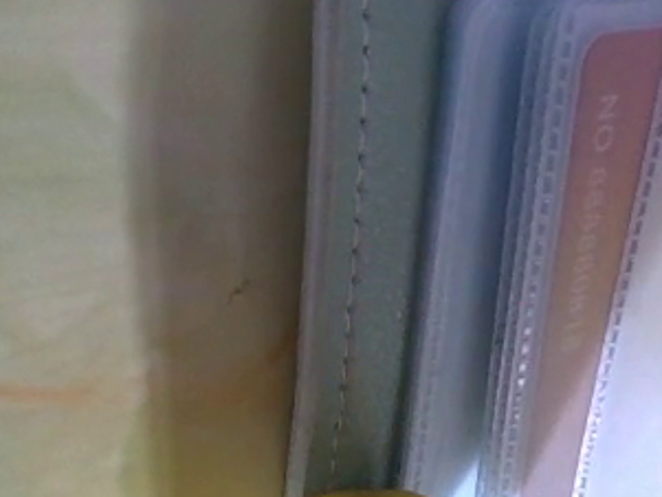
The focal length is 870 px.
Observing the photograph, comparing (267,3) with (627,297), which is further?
(627,297)

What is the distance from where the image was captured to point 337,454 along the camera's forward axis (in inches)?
3.48

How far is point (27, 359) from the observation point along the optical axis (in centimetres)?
7.2

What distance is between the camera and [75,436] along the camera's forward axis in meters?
0.08

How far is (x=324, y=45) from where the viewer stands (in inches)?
2.91

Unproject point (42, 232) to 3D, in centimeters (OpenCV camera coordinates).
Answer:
(-2.3, -0.1, 6.9)

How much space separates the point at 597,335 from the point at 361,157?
35mm

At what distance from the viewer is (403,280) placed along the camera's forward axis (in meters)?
0.08

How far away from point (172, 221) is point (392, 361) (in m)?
0.03

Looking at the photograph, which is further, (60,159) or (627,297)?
(627,297)

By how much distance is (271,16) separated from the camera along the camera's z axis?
0.07 meters

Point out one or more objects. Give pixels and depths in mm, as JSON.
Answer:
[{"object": "red-orange card", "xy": [616, 232], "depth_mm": 88}]

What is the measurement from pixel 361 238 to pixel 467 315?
1.4 centimetres

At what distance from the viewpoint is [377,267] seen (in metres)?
0.08

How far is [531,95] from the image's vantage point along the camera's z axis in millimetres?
77

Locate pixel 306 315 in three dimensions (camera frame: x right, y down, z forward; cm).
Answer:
(-0.2, 0.6, 8.3)

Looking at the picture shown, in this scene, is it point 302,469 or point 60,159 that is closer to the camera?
point 60,159

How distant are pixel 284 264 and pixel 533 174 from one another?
0.97 inches
